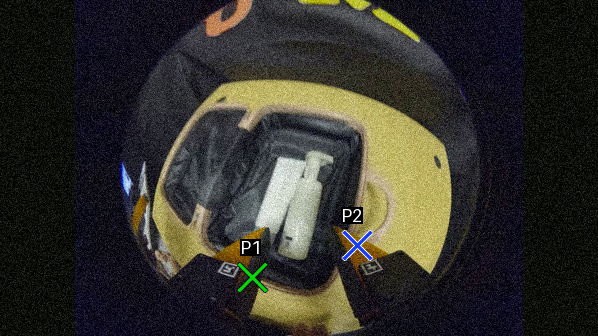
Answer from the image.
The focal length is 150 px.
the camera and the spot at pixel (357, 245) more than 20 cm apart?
no
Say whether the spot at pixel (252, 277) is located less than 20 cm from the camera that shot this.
yes
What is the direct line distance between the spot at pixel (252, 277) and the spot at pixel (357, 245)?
roughly 8.4 cm
